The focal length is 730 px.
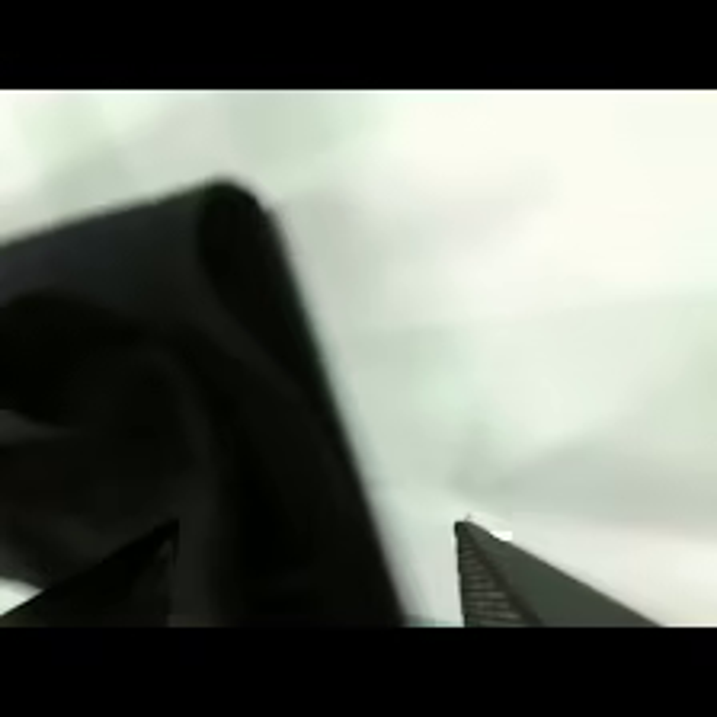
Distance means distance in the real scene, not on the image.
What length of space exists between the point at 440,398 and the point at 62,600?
0.10m

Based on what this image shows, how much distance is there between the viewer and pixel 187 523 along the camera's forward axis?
0.702ft

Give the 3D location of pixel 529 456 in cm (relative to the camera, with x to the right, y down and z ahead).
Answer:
(5.2, 1.4, 17.3)

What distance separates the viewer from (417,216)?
0.535 feet

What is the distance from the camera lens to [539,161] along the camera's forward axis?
0.14 m

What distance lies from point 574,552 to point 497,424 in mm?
37

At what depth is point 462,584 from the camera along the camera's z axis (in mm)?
189

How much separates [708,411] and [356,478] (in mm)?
92

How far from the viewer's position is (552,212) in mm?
144

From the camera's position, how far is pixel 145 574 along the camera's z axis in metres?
0.16

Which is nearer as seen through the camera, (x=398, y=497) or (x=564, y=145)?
(x=564, y=145)

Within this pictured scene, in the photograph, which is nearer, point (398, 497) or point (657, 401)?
point (657, 401)

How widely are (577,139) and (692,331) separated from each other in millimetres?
42

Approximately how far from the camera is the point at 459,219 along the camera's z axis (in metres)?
0.16

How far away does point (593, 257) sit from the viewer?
143 mm

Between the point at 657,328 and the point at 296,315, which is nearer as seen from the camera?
the point at 657,328

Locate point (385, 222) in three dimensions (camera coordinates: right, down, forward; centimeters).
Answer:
(1.7, -4.1, 16.9)

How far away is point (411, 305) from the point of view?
175 mm

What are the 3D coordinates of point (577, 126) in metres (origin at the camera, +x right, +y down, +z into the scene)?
(0.048, -0.049, 0.134)

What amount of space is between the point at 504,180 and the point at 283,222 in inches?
2.40

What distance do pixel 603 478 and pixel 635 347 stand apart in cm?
3.3
